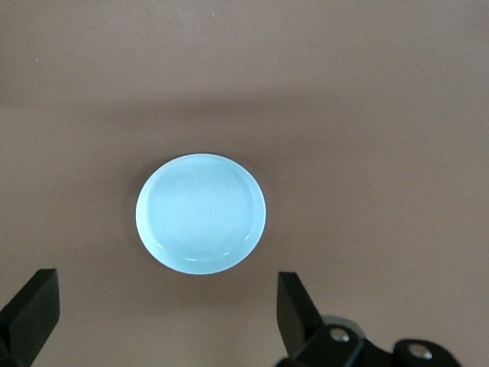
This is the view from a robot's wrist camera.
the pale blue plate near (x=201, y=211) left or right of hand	Right
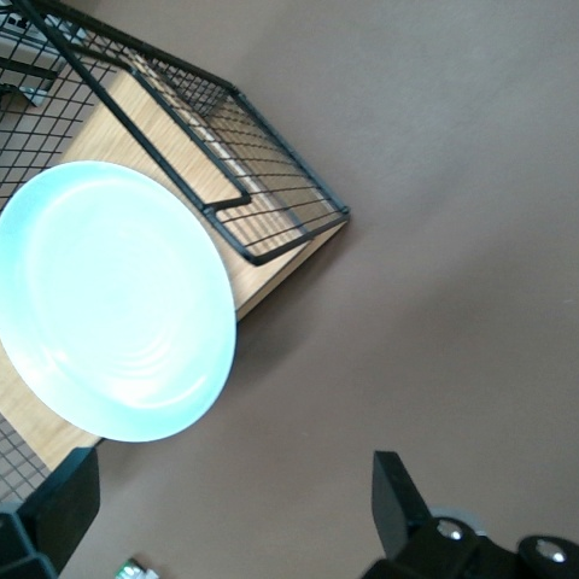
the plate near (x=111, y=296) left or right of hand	Left
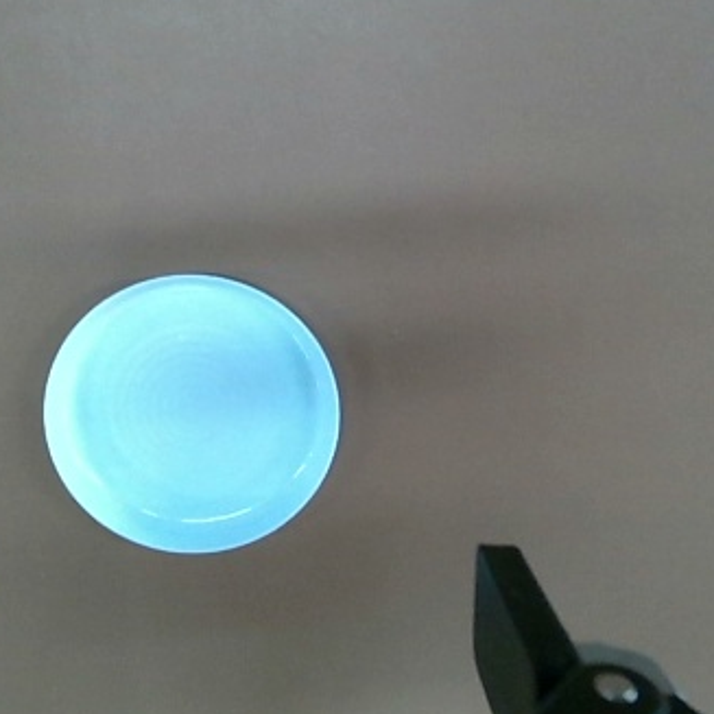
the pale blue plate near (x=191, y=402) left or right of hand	Left
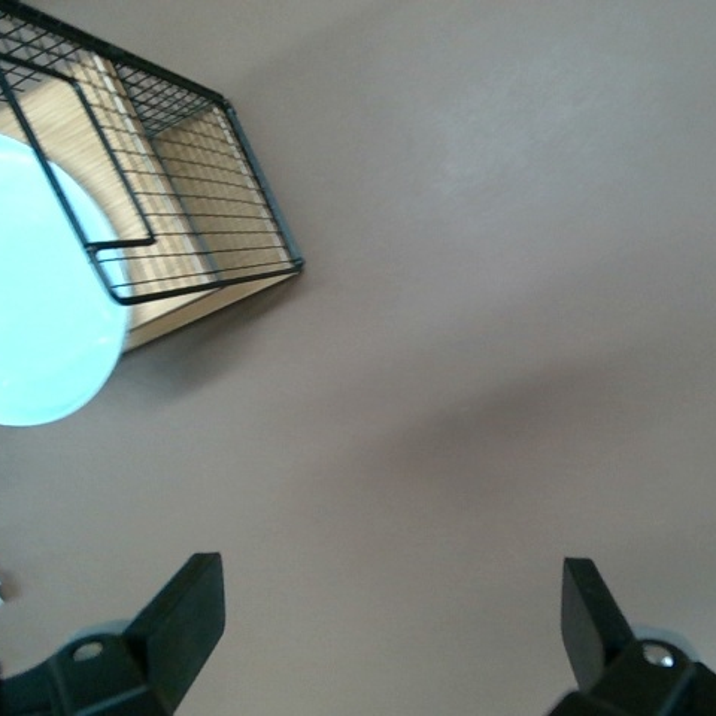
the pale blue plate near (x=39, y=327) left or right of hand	Left
